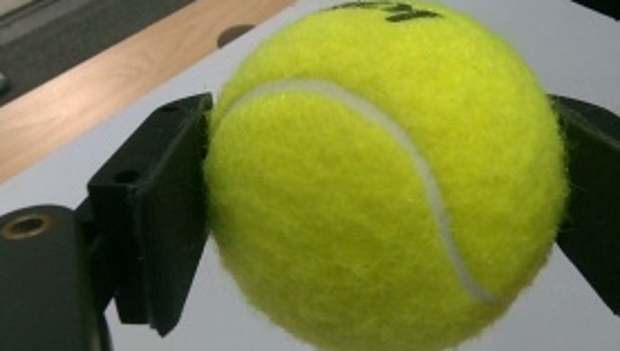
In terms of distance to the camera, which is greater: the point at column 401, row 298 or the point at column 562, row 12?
the point at column 562, row 12

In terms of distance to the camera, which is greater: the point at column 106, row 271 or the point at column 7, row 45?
the point at column 7, row 45

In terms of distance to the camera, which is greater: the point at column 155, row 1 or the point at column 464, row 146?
the point at column 155, row 1

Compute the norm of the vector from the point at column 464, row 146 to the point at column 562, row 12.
about 47.6 cm

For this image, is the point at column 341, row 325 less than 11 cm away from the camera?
yes

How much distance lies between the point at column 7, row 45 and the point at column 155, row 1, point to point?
about 46.7 cm

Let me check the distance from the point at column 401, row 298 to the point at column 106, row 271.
about 4.8 cm

